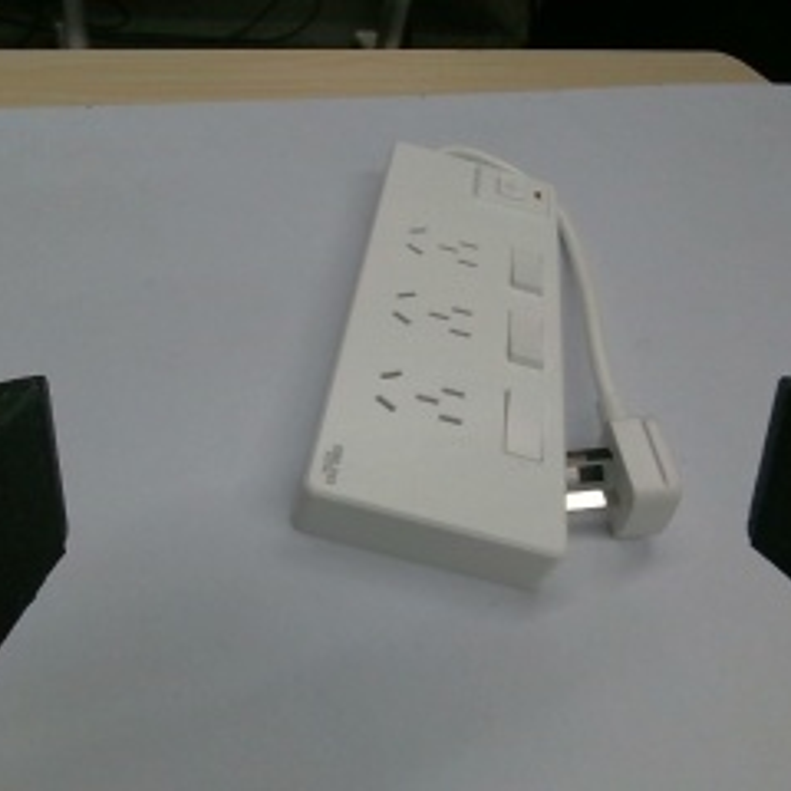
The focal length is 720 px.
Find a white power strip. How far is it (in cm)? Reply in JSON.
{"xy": [433, 486], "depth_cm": 22.9}
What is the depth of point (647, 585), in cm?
24.9
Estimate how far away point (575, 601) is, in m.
0.240
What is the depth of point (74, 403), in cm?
25.1
